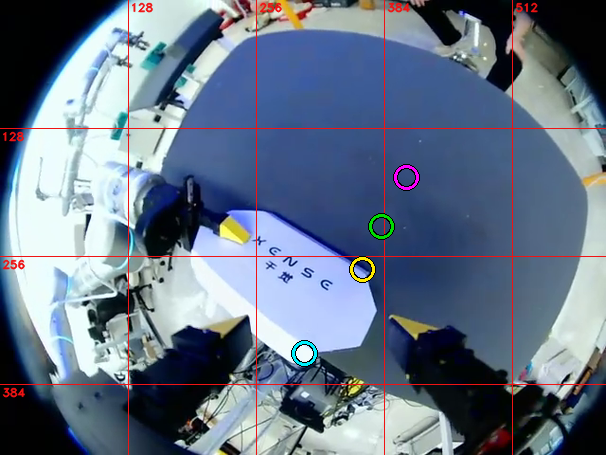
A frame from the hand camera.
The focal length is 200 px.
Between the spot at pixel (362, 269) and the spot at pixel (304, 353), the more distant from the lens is the spot at pixel (362, 269).
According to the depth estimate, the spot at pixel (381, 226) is 299 millimetres from the camera.
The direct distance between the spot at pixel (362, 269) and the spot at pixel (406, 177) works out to 163 millimetres.
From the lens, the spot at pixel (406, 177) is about 281 millimetres away.
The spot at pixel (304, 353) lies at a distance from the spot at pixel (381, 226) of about 215 millimetres.
